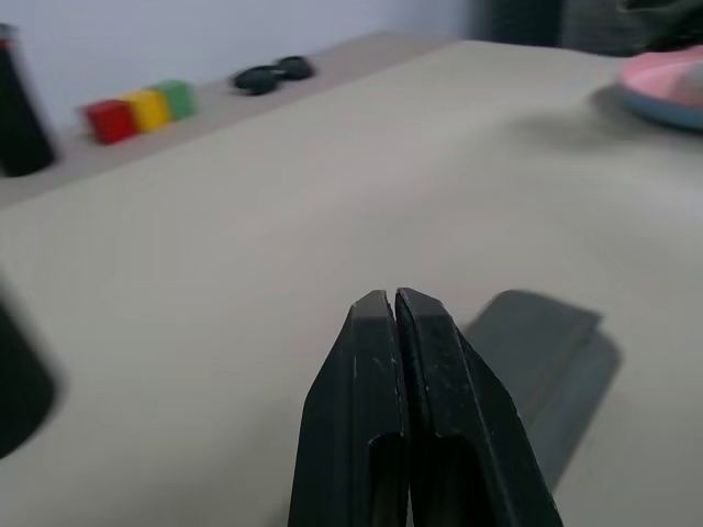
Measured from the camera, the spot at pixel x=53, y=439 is 7.6 inches away.
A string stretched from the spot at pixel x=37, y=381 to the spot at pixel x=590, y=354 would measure 9.5 inches.
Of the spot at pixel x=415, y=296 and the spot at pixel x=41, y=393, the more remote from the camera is the spot at pixel x=41, y=393.
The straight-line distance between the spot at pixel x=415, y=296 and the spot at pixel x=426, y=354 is 0.7 inches.
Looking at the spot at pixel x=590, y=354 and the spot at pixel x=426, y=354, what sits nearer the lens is the spot at pixel x=426, y=354.
